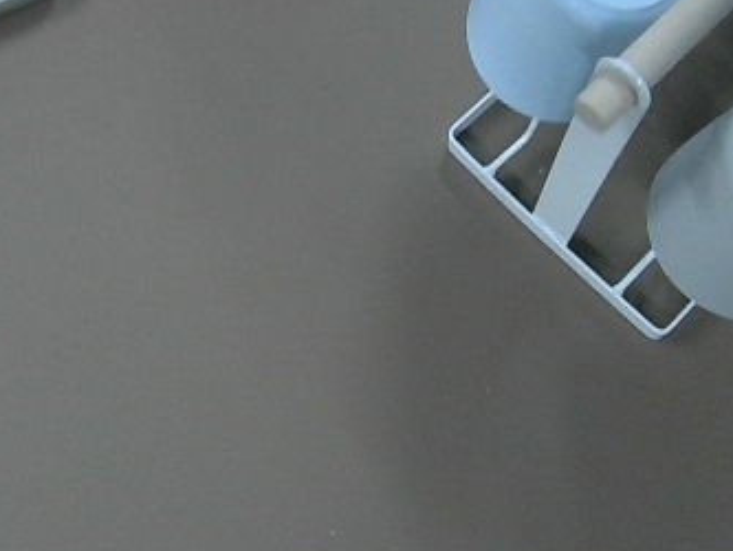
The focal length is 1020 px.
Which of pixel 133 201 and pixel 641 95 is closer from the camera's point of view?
pixel 641 95

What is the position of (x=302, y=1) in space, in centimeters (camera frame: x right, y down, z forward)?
(-3.2, -13.9, 50.9)

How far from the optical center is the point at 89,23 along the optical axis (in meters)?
0.513

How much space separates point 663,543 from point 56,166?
0.325 metres

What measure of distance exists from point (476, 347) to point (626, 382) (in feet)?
0.217

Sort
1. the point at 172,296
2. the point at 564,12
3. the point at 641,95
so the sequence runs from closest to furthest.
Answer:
1. the point at 641,95
2. the point at 564,12
3. the point at 172,296

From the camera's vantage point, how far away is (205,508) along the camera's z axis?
0.452m

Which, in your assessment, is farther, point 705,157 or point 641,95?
point 705,157

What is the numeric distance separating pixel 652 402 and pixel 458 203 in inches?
4.80

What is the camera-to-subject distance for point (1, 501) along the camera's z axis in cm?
45.7

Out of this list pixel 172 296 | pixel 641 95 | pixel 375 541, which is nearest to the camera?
pixel 641 95

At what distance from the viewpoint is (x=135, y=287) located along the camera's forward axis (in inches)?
18.81

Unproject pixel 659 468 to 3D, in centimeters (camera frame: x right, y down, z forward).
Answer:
(12.4, 8.1, 44.7)

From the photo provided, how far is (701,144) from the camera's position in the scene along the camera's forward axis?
34.8cm

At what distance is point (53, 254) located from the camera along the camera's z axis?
0.484m

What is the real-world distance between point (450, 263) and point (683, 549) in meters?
0.154

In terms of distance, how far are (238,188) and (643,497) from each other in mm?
227

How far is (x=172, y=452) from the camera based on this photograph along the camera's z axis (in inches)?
18.07

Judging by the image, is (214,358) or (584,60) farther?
(214,358)

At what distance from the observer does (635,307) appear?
0.463 meters

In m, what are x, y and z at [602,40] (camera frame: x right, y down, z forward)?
(0.077, -0.077, 0.335)

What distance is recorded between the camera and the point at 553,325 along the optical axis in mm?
464

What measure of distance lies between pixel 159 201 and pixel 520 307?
0.581 feet
